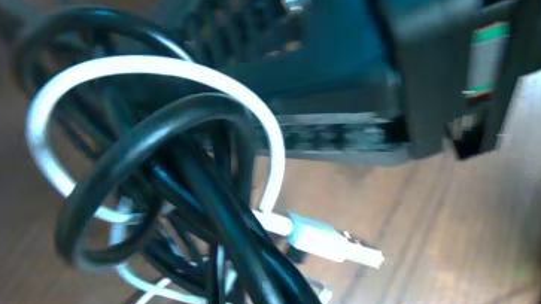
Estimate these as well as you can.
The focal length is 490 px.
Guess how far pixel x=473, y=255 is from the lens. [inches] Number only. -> 11.8
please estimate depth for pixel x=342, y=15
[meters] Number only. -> 0.097
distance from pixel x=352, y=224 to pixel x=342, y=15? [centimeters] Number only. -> 20.3
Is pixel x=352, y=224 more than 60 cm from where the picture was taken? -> No.
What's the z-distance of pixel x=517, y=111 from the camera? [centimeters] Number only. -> 35.5
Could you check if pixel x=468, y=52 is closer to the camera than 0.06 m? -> No.
